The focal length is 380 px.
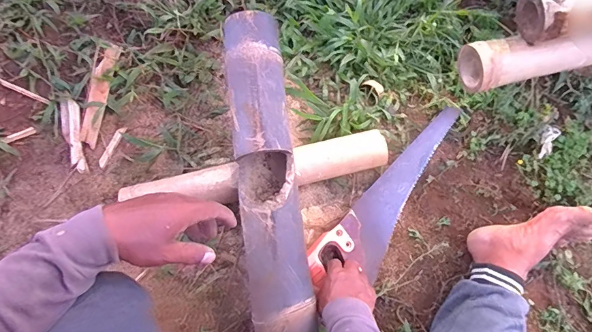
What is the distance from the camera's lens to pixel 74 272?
377 mm

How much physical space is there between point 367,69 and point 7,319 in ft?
2.272

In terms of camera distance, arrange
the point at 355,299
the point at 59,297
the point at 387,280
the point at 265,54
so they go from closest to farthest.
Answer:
the point at 59,297, the point at 355,299, the point at 265,54, the point at 387,280

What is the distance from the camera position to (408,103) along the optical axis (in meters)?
0.793

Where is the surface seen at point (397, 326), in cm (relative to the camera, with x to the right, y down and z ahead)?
(18.3, 28.9, 69.2)

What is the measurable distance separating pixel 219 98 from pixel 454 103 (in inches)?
19.34

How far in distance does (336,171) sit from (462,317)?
31.8 cm

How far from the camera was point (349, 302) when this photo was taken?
0.559 meters

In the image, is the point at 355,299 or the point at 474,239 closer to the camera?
the point at 355,299

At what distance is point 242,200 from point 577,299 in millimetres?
652

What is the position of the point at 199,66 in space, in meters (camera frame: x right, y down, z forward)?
(-0.201, -0.209, 0.793)

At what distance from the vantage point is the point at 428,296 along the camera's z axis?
709 mm

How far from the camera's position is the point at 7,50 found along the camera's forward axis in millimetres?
765

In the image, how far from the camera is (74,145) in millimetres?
750

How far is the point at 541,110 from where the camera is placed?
785 mm

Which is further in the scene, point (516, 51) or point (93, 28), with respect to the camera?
point (93, 28)

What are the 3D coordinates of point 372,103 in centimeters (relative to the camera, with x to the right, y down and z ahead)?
(16.1, -13.1, 78.5)

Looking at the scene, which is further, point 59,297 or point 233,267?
point 233,267

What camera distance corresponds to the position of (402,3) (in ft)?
2.678

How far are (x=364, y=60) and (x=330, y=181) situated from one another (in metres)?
0.266

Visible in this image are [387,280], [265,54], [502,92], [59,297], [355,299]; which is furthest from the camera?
[502,92]

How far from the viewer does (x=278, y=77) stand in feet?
2.129

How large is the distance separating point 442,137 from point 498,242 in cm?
22.6
